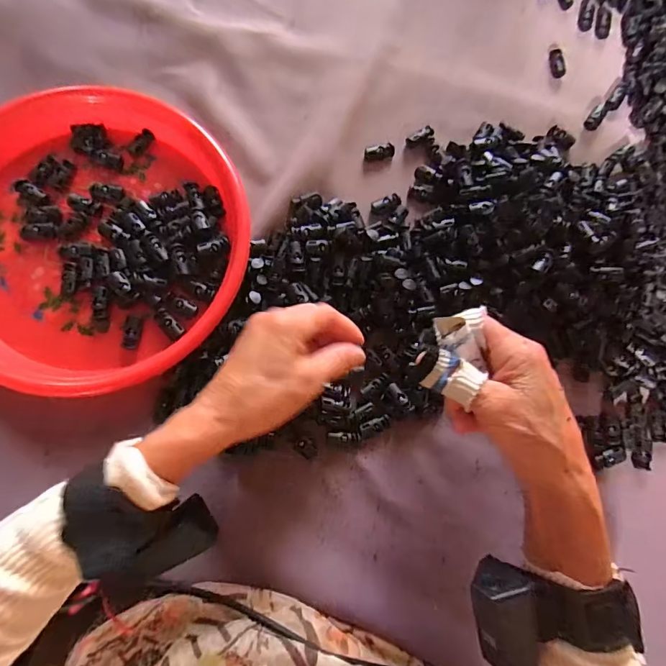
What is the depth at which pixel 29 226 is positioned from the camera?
35.0cm

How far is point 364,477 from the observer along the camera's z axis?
1.130 feet

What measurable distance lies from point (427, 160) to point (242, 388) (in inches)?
11.30

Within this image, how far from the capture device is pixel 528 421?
0.236m

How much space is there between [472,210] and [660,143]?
21.9 cm

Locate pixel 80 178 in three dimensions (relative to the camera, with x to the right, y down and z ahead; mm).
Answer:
(-220, -135, 362)

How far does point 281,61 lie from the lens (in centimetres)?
40.0

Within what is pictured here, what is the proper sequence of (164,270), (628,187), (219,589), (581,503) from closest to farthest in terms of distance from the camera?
(581,503) < (219,589) < (164,270) < (628,187)

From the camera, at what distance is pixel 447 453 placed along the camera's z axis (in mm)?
352

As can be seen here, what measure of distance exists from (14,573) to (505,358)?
29.5 centimetres

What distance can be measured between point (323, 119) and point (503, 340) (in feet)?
0.884

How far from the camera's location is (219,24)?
40.0cm

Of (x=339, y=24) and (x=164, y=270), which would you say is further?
(x=339, y=24)

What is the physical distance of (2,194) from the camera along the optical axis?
0.354 metres

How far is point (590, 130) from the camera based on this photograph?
0.409 m

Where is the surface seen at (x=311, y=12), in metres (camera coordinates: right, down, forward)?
(-0.022, -0.320, 0.415)

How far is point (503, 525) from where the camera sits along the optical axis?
344 millimetres

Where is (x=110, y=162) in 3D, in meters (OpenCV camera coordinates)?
(-0.197, -0.150, 0.367)

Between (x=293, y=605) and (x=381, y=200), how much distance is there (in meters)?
0.339

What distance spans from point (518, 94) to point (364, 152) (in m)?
0.172

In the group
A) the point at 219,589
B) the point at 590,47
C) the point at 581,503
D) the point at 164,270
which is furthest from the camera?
the point at 590,47

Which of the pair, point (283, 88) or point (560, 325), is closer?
point (560, 325)

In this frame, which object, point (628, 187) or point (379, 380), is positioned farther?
point (628, 187)
